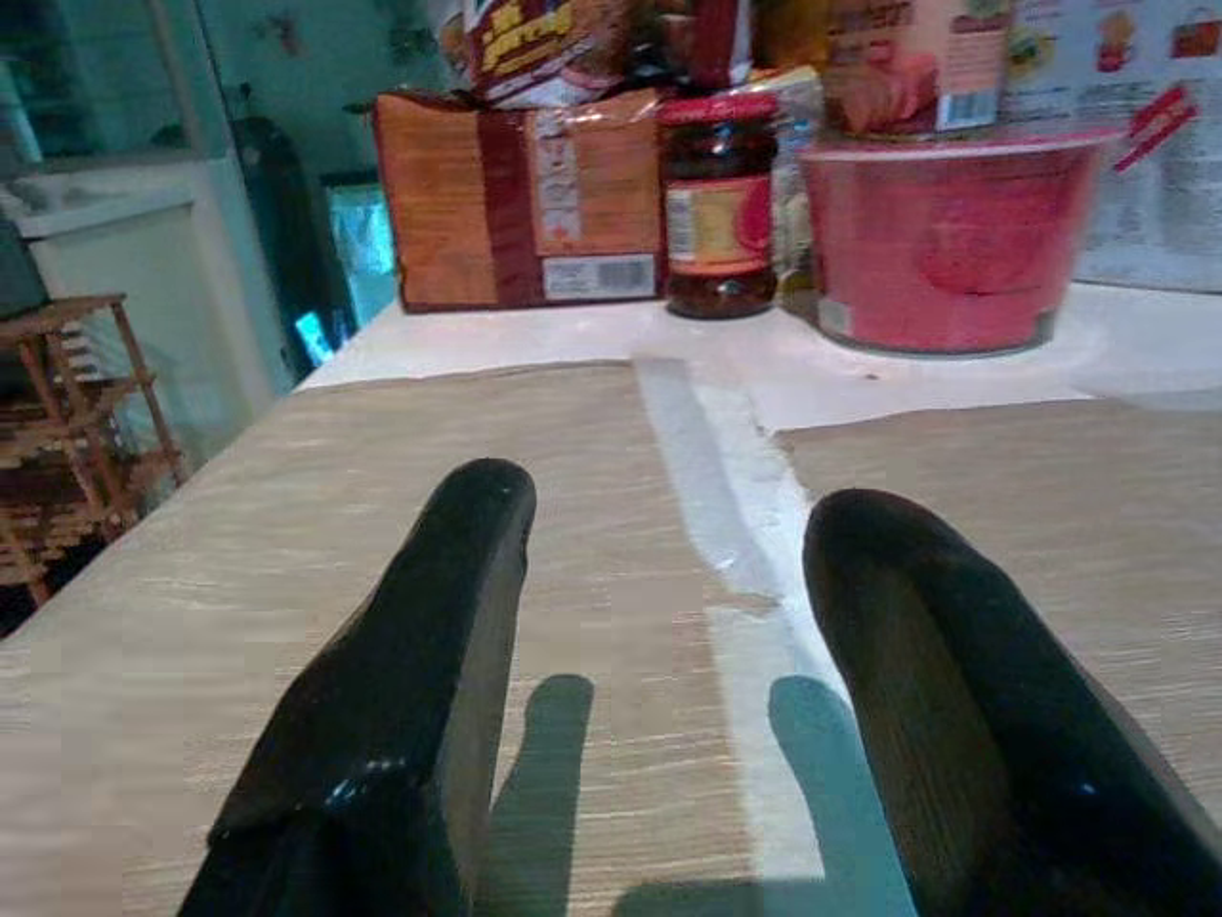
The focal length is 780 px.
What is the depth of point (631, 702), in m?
0.155
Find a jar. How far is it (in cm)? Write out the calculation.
Position in the image: (718, 151)
Endpoints: (717, 98), (717, 318)
Span in the image = 318 - 98 = 220 px
Real span ~ 10.6 cm
Depth = focal length * real span / span in the image = 780 * 10.6 / 220 = 37.6 cm
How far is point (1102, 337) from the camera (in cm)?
33.4
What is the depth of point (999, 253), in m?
0.301
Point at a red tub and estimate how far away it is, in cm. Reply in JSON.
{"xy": [948, 239], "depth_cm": 30.1}
